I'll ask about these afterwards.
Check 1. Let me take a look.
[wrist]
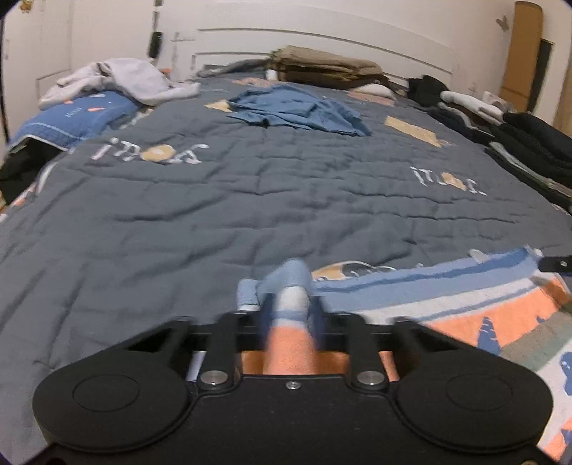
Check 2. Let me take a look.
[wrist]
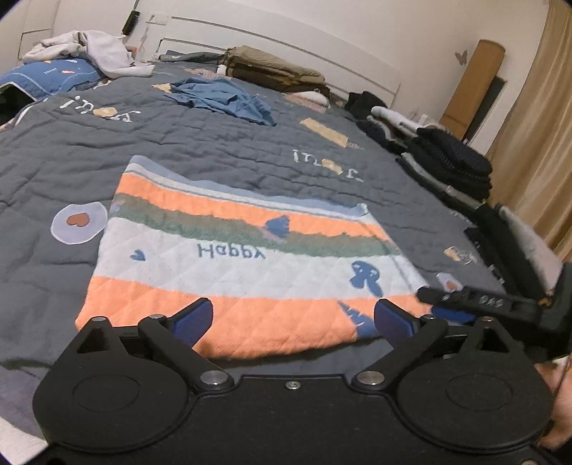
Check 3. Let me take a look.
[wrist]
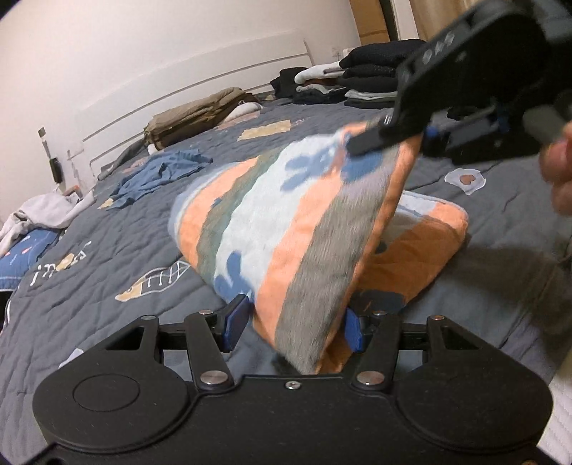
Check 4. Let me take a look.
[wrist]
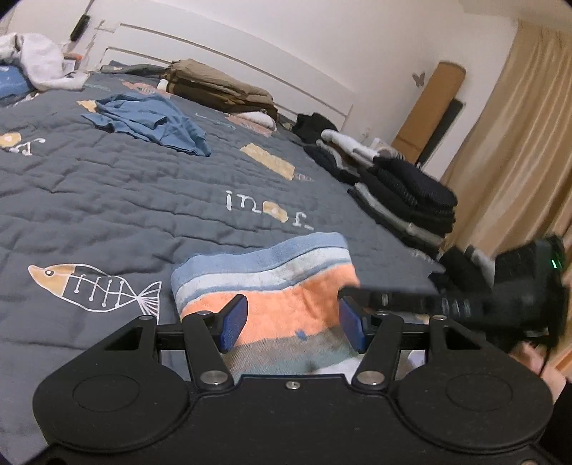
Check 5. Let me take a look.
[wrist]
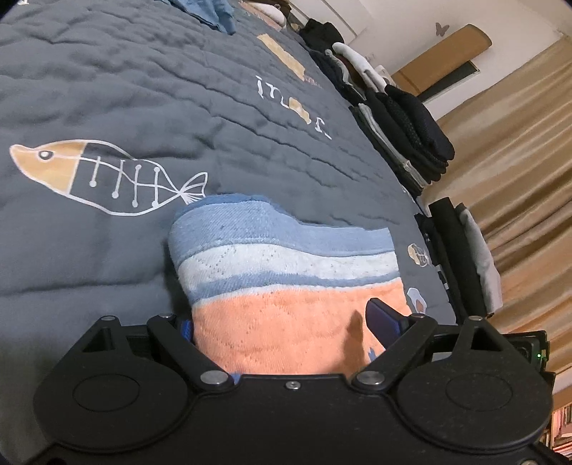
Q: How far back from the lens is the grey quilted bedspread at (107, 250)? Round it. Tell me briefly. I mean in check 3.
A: Around 0.41 m.
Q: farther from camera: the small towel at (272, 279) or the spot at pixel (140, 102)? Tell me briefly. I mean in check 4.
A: the spot at pixel (140, 102)
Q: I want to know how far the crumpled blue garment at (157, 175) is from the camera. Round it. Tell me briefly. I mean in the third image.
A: Approximately 0.66 m.
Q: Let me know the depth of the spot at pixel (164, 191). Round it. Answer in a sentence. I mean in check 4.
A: I'd say 0.38 m.
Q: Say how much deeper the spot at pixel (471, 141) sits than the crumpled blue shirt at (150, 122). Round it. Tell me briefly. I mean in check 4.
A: Around 0.92 m, I think.
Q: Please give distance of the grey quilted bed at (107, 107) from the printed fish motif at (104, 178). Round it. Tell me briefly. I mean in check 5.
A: 0.06 m or so.
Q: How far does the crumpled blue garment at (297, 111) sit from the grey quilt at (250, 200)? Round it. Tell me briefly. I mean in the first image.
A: approx 0.38 m
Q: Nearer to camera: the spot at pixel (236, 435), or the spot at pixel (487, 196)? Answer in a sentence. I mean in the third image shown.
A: The spot at pixel (236, 435) is the nearer one.
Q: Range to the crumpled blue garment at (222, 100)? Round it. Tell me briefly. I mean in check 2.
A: 0.68 m, roughly.
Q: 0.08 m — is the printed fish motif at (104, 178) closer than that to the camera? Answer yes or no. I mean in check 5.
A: No.
